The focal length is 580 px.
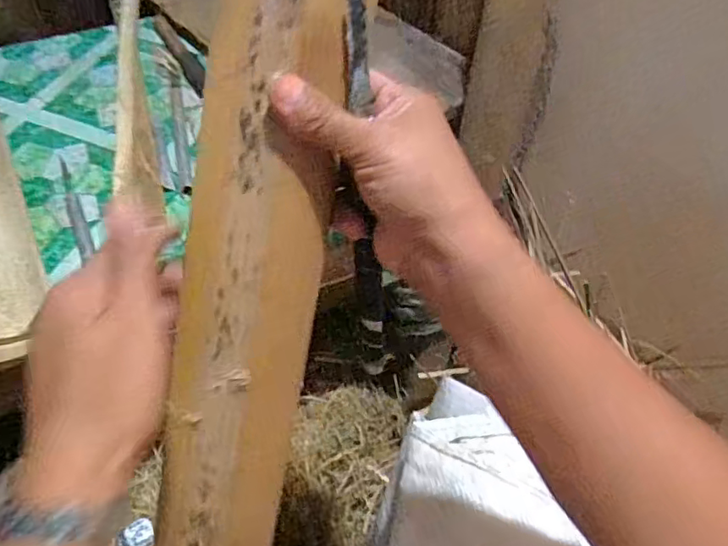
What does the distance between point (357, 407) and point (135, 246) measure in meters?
0.60

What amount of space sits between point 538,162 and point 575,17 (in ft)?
0.57

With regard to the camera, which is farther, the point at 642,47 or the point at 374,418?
the point at 374,418

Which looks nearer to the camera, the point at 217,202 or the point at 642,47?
the point at 217,202

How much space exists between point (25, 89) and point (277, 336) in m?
0.51

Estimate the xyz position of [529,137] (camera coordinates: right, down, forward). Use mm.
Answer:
(212, -172, 751)

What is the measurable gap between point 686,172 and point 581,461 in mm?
482

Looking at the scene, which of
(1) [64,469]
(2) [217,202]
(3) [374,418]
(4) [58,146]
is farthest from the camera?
(3) [374,418]

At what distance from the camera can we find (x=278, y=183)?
290 mm

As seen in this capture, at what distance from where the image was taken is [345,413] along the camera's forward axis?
779 millimetres

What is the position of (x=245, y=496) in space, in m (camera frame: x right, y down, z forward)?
(-0.070, 0.132, 0.333)

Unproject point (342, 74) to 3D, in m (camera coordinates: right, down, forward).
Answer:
(-0.011, -0.096, 0.287)

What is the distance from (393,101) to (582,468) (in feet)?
0.66

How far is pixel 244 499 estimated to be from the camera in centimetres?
33.4

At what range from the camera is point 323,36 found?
0.28m

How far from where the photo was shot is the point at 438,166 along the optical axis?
0.27m

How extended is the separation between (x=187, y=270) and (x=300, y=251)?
0.06 m

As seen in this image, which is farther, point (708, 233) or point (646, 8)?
point (708, 233)

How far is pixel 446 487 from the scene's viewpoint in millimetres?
474

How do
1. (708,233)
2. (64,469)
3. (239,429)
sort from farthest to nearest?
(708,233) > (239,429) > (64,469)

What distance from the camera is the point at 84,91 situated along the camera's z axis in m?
0.64

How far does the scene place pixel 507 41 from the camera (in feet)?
1.76

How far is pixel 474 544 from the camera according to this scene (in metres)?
0.43
